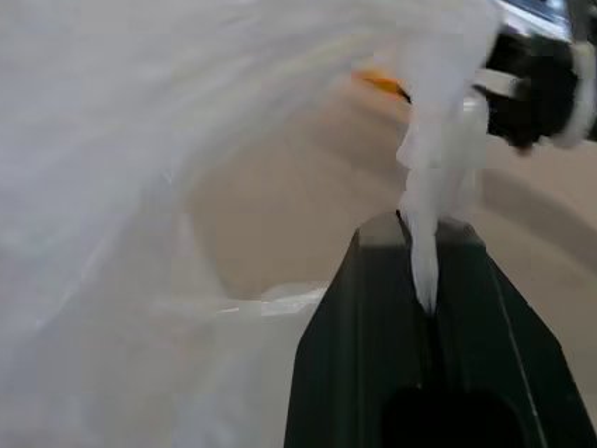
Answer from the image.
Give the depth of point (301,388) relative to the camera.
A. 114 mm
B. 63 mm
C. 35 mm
B
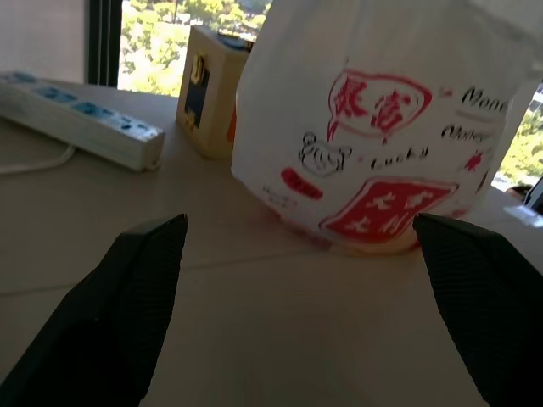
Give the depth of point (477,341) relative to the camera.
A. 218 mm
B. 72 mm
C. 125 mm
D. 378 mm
B
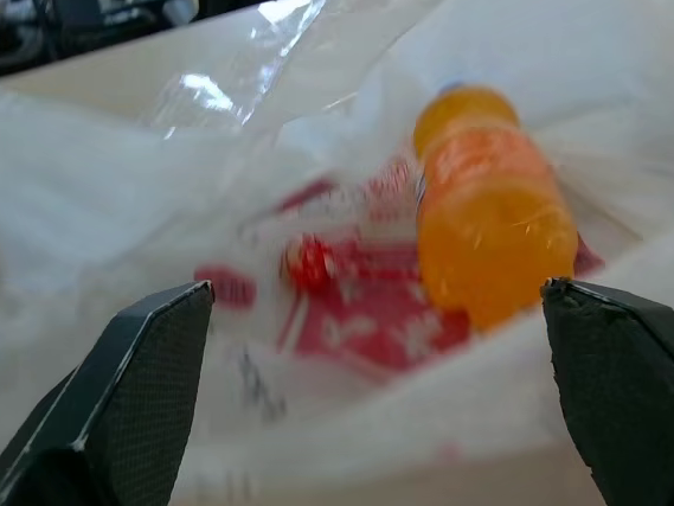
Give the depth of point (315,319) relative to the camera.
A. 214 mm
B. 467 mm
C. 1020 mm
A
